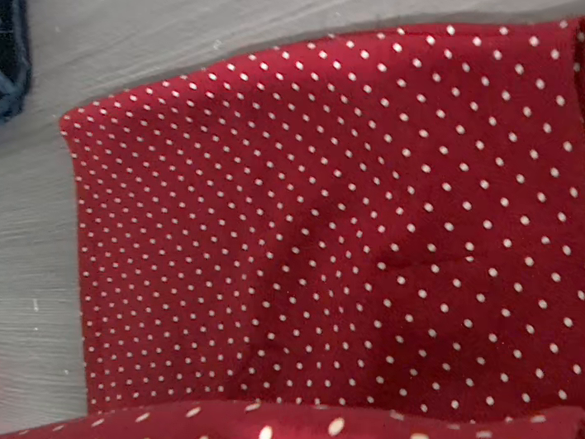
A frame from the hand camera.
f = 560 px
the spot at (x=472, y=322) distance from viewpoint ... 0.235 m.
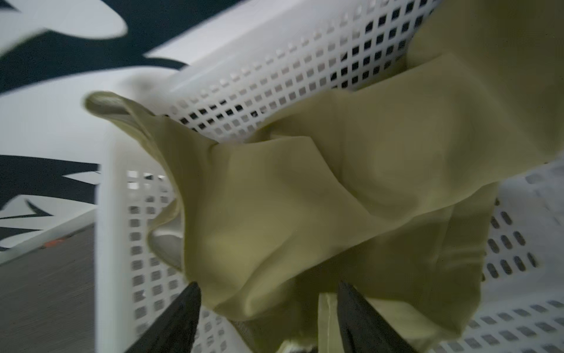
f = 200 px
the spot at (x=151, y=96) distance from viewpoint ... 0.164 m.
